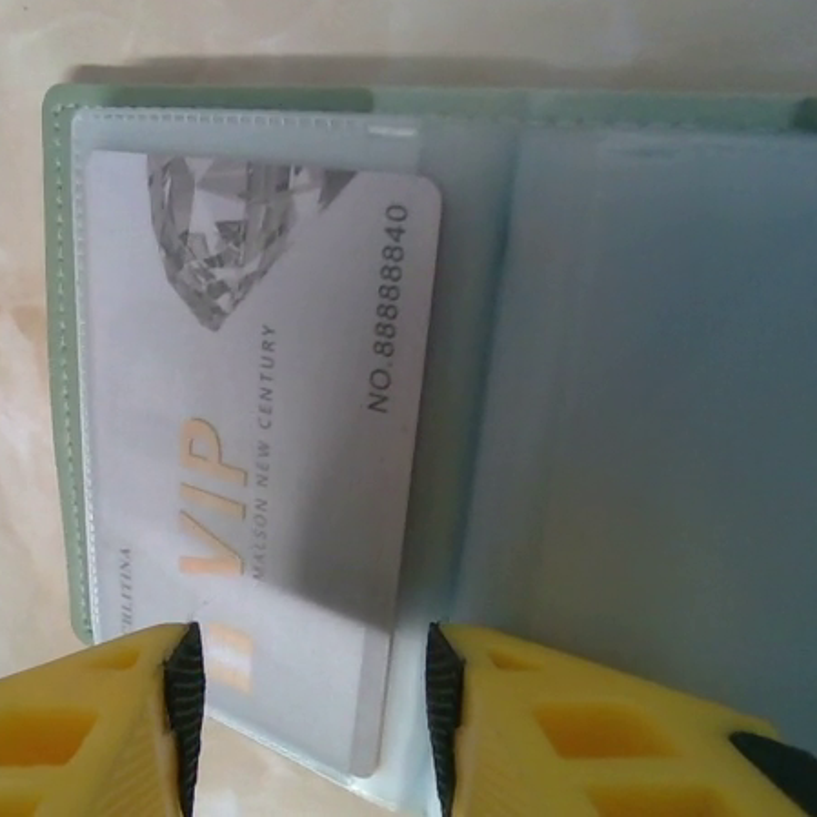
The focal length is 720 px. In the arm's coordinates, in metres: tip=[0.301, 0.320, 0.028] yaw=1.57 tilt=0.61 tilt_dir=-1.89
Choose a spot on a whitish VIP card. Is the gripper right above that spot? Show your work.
Whitish VIP card: at (257, 299)
Going straight down, the gripper lands at: (344, 630)
Gap right in the image ≈ -0.014 m
Gap up in the image ≈ 0.045 m
Image right, in the arm's axes = (cos(yaw), sin(yaw)) = (cos(1.57), sin(1.57)) = (0.001, 1.000)
Image up, in the arm's axes = (-sin(yaw), cos(yaw)) = (-1.000, 0.001)
Move = gap right × image right + gap up × image up = -0.014 × (0.001, 1.000) + 0.045 × (-1.000, 0.001) = (-0.045, -0.014) m
Target = tip + move = (0.301, 0.320) + (-0.045, -0.014) = (0.256, 0.306) m
Length of the move = √((-0.045)² + (-0.014)²) = 0.047 m
Lined up (within 0.02 m)? 0.047 ≥ 0.02, so no
